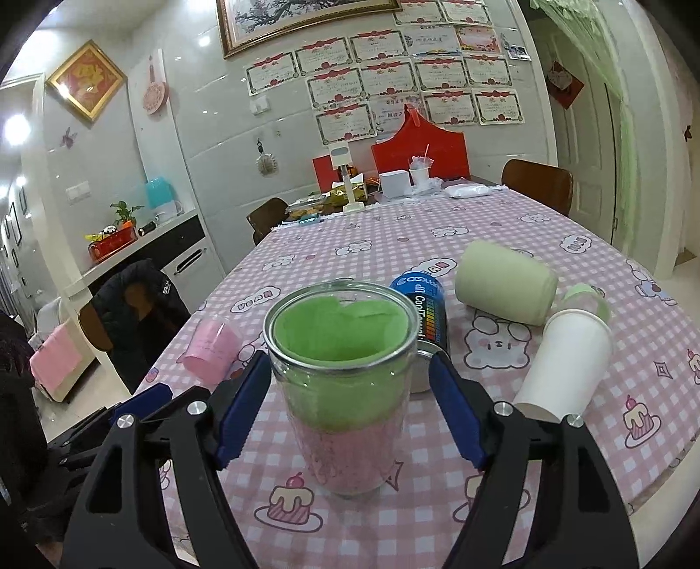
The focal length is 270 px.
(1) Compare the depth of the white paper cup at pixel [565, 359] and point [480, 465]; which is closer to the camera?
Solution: Point [480, 465] is in front.
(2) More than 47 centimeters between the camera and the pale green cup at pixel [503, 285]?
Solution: No.
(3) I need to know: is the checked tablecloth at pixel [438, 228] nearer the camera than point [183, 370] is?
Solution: No.
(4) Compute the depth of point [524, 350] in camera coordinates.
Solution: Somewhere near 22.6 centimeters.
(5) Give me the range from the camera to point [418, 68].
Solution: 98.4 centimeters or so.
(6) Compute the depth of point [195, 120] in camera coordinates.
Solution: Close to 116.3 centimeters.
